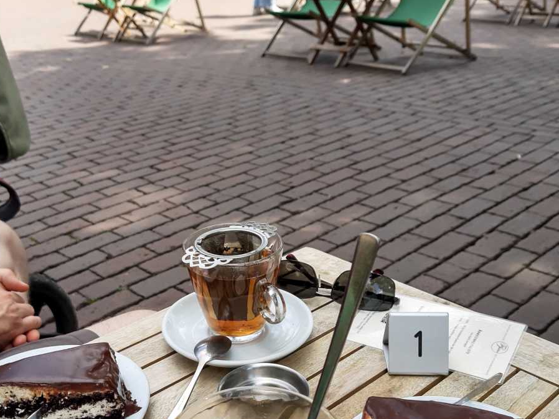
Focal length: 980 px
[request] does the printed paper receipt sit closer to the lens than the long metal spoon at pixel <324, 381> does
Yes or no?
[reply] No
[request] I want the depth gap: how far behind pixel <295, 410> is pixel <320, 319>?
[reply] 10.9 inches
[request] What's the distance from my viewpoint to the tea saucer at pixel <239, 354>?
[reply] 30.7 inches
